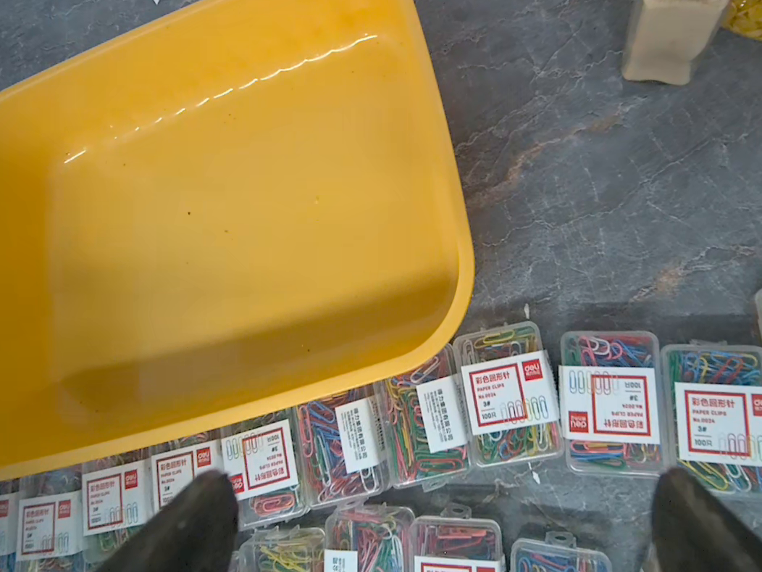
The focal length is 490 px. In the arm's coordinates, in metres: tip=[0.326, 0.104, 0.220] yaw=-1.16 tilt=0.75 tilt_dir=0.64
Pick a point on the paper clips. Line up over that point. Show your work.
Paper clips: pixel (613, 400)
Spot straight below the gripper: (516, 407)
Offset right in the picture ~ 0.052 m
Offset up in the picture ~ 0.005 m
Picture right, in the arm's axes = (cos(yaw), sin(yaw)) = (cos(-1.16), sin(-1.16)) = (0.399, -0.917)
Picture up, in the arm's axes = (-sin(yaw), cos(yaw)) = (0.917, 0.399)
Move = offset right * picture right + offset up * picture up = 0.052 * (0.399, -0.917) + 0.005 * (0.917, 0.399) = (0.025, -0.046) m
New position = tip + move = (0.326, 0.104) + (0.025, -0.046) = (0.351, 0.058) m
Length of the move = sqrt(0.025**2 + (-0.046)**2) = 0.052 m
Lined up already (within 0.02 m)? 0.052 >= 0.02, so no
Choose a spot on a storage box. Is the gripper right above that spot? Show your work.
Storage box: pixel (208, 204)
Spot straight below the gripper: (516, 407)
Offset right in the picture ~ -0.229 m
Offset up in the picture ~ 0.127 m
Picture right, in the arm's axes = (cos(yaw), sin(yaw)) = (cos(-1.16), sin(-1.16)) = (0.399, -0.917)
Picture up, in the arm's axes = (-sin(yaw), cos(yaw)) = (0.917, 0.399)
Move = offset right * picture right + offset up * picture up = -0.229 * (0.399, -0.917) + 0.127 * (0.917, 0.399) = (0.025, 0.261) m
New position = tip + move = (0.326, 0.104) + (0.025, 0.261) = (0.351, 0.365) m
Length of the move = sqrt(0.025**2 + 0.261**2) = 0.262 m
Lined up (within 0.02 m)? 0.262 >= 0.02, so no
